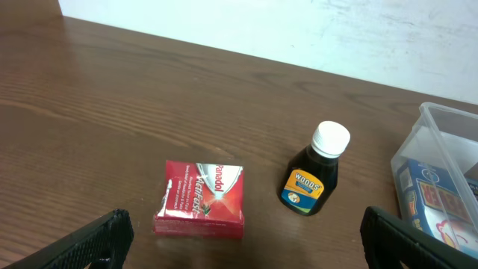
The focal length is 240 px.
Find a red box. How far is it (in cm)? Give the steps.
Position in the image: (202, 205)
Endpoints: (163, 197), (242, 201)
Size in pixels = √((242 − 163)² + (201 − 197)²) = 79 px
Physical size ≈ 7.6 cm
Depth = focal length × physical size / size in pixels = 240 × 7.6 / 79 = 23.1 cm
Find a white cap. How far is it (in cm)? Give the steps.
Position in the image: (331, 138)
Endpoints: (314, 131), (345, 147)
Size in pixels = √((345 − 314)² + (147 − 131)²) = 35 px
Physical size ≈ 3.0 cm
Depth = focal length × physical size / size in pixels = 240 × 3.0 / 35 = 20.6 cm
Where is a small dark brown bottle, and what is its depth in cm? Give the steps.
Position in the image: (308, 187)
Endpoints: (297, 154), (336, 181)
Size in pixels = √((336 − 297)² + (181 − 154)²) = 47 px
Physical size ≈ 4.7 cm
Depth = focal length × physical size / size in pixels = 240 × 4.7 / 47 = 24.0 cm
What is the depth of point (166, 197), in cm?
23.0
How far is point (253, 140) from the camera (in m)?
0.362
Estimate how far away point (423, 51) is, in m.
0.526
